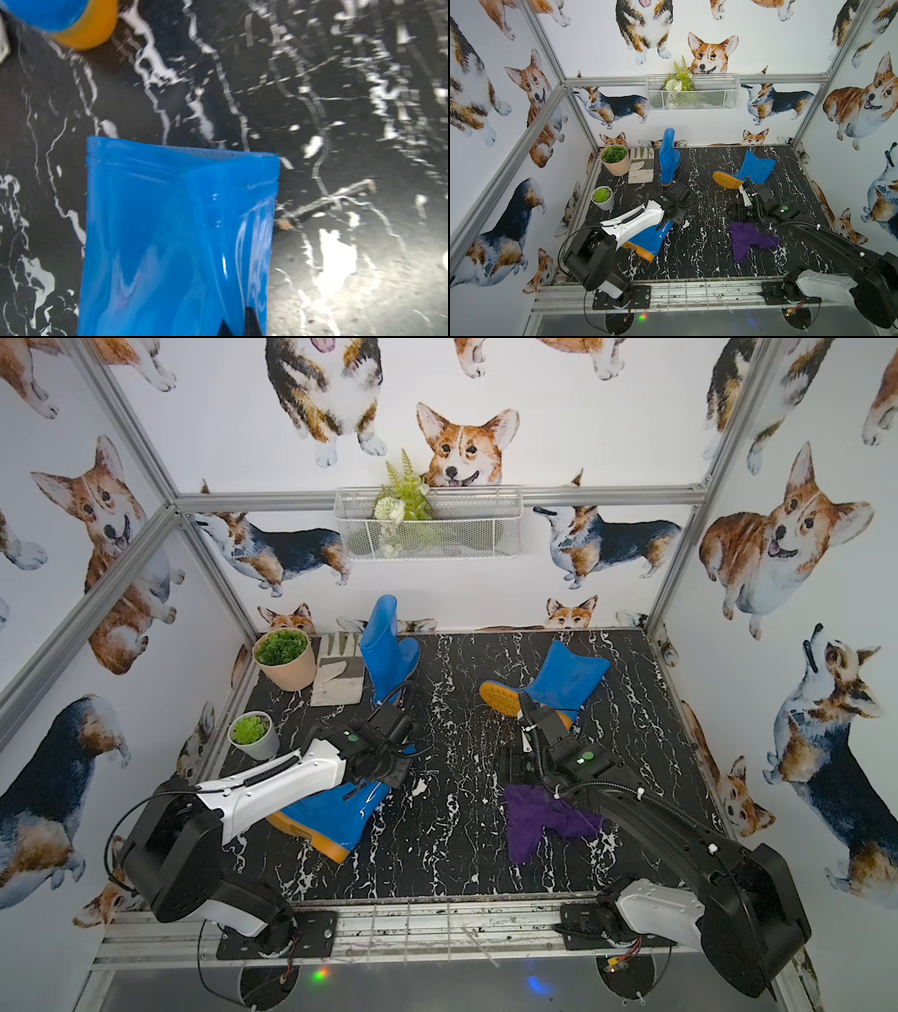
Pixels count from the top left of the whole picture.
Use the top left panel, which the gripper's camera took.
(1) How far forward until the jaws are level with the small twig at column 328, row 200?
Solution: 0.073m
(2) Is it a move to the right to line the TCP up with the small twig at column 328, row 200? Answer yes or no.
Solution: yes
